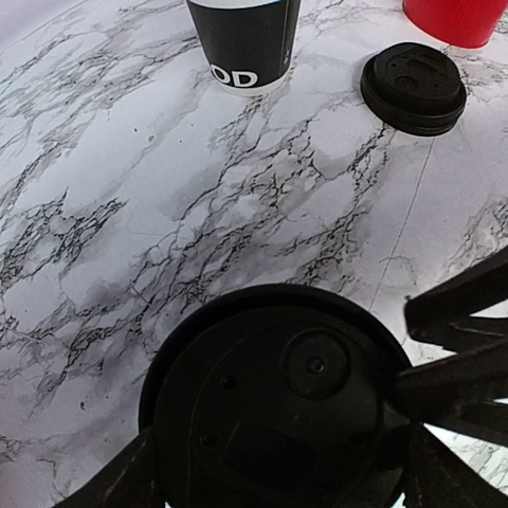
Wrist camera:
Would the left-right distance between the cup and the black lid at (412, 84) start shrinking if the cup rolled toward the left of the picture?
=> no
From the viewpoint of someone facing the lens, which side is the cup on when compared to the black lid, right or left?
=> right
